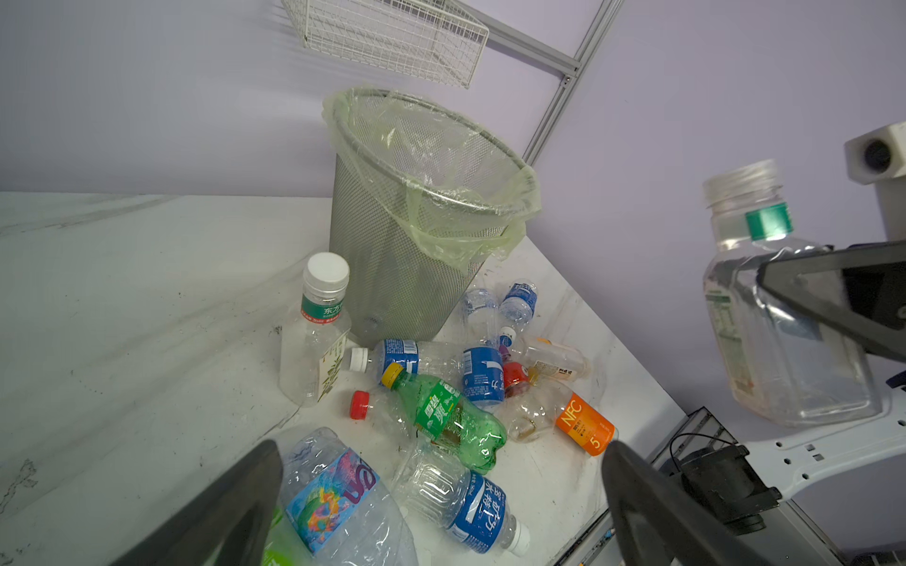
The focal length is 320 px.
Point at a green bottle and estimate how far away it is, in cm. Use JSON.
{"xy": [464, 429], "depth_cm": 36.3}
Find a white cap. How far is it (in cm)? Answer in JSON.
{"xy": [756, 178], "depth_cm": 21.4}
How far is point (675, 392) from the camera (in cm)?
74.6
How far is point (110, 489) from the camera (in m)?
0.294
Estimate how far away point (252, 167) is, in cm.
61.3
